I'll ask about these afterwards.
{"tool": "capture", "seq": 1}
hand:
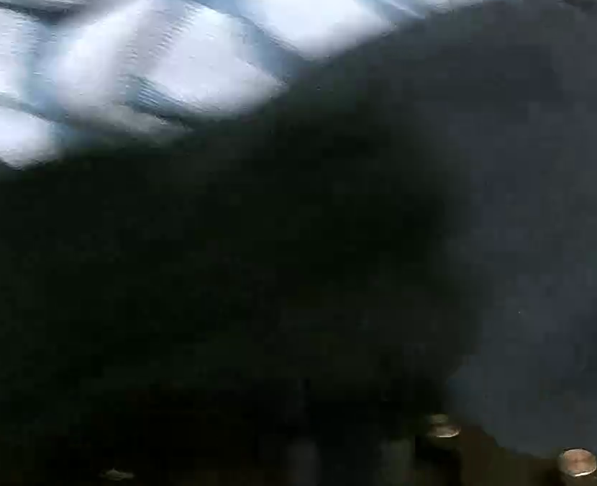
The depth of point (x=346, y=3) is 13.0 cm.
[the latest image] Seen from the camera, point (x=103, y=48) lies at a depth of 10.3 cm.
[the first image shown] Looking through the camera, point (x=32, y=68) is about 9.6 cm away.
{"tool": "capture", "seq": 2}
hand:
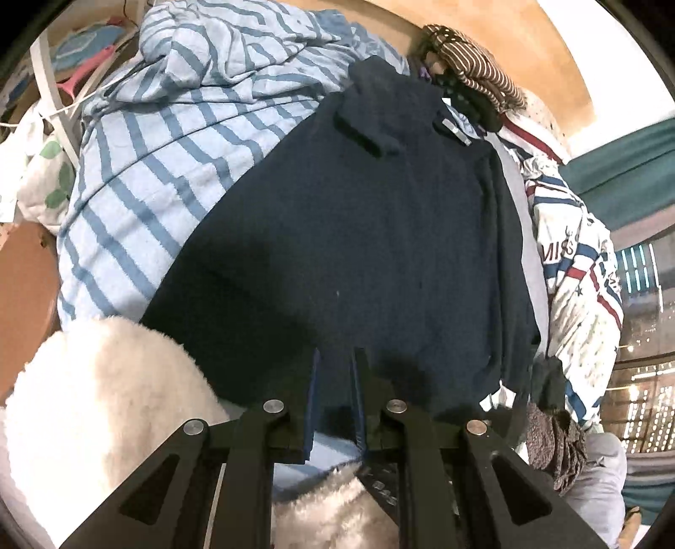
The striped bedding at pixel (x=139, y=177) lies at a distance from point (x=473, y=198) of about 49.9 cm.
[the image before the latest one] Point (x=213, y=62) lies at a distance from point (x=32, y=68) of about 5.2 cm.
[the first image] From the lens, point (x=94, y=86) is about 10.3 cm away.
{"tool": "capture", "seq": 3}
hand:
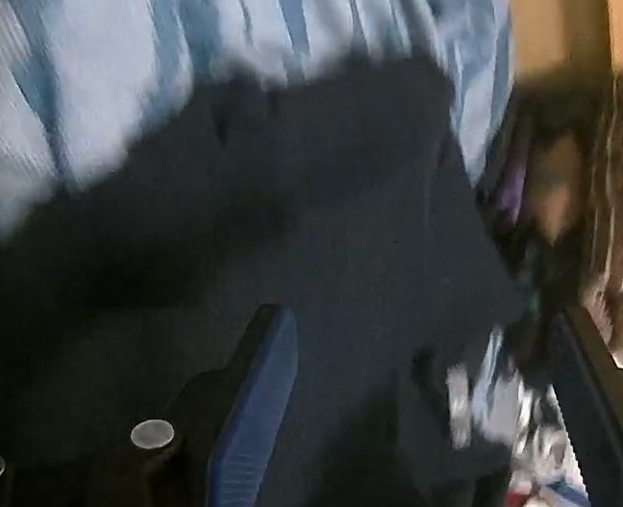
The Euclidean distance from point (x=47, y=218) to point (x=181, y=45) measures 6.6 cm.
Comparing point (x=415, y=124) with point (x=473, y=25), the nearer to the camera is point (x=415, y=124).
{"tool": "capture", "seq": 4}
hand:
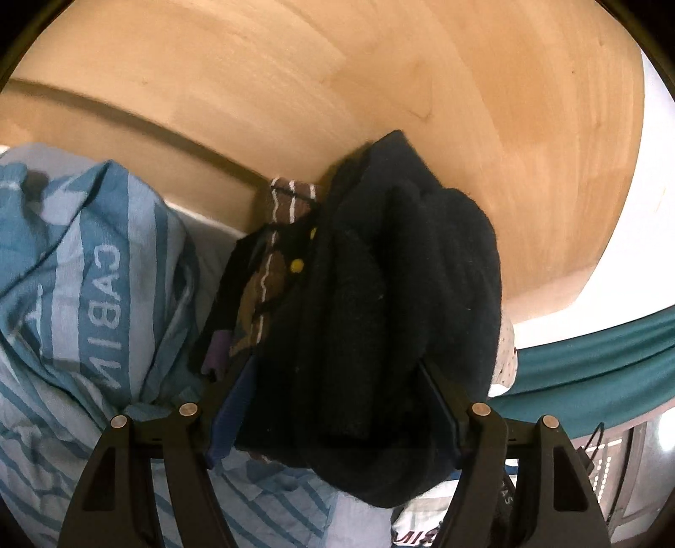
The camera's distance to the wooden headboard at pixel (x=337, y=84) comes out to 11.4 cm.
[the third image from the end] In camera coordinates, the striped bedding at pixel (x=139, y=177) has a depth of 18.4 cm.
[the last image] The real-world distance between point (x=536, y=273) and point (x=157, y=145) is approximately 54.8 cm.
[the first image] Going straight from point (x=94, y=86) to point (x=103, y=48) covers 1.1 cm.
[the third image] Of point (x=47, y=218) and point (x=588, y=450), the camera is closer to point (x=588, y=450).
